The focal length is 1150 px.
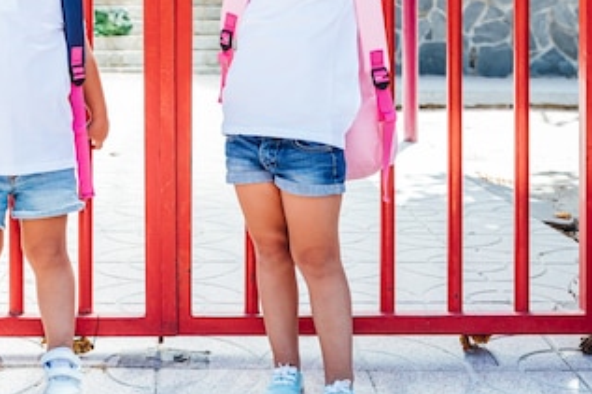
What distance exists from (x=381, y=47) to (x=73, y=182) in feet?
2.51

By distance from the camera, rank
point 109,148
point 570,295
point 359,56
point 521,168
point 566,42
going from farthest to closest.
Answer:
point 566,42 > point 109,148 > point 570,295 > point 521,168 > point 359,56

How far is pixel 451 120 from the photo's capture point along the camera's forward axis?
119 inches

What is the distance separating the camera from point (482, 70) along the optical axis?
14.2 m

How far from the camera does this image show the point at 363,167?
2657 mm

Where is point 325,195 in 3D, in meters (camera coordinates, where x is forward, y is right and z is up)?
(2.54, 0.07, 0.00)

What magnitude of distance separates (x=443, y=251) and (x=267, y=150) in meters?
2.22

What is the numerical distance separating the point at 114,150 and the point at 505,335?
4.62 metres

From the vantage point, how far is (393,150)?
270 centimetres

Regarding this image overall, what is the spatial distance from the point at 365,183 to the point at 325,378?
13.1 ft

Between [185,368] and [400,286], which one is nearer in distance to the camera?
[185,368]

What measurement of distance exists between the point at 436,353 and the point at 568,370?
0.35 metres

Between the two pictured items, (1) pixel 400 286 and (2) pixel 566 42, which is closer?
(1) pixel 400 286

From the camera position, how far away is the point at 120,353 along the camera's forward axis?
9.91 feet

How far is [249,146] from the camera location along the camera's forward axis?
259 cm

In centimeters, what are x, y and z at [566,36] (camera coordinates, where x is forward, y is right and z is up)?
(1429, 333, 198)

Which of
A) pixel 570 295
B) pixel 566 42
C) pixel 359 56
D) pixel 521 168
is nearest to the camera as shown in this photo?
pixel 359 56

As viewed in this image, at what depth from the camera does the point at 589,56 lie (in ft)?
9.82

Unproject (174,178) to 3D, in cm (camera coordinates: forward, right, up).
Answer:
(296, -31, 5)

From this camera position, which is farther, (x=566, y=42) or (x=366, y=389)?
(x=566, y=42)

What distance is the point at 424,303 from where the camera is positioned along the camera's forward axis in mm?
3726

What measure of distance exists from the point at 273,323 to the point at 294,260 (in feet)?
0.57

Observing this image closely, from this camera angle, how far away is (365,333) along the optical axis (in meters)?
3.00
